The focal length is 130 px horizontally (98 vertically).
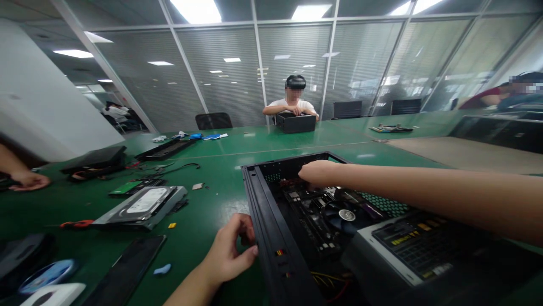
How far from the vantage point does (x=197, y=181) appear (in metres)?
0.563

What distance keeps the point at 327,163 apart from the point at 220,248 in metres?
0.276

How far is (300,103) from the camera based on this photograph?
1442 millimetres

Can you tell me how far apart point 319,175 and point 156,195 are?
19.44 inches

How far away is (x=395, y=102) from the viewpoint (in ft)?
6.827

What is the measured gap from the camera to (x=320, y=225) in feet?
1.034

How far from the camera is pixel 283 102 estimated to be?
1.436 meters

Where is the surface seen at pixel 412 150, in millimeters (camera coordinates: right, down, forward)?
(837, -60, 795)

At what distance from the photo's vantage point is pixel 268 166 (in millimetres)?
394

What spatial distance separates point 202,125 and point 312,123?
1.862 meters

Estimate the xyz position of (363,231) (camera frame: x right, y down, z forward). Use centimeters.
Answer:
(12.2, 13.3, 17.9)

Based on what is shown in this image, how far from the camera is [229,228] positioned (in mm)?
221

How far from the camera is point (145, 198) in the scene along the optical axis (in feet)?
1.325

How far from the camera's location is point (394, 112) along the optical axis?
2223 mm

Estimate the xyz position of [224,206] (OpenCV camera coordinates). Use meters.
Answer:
(-0.159, 0.211, 0.429)
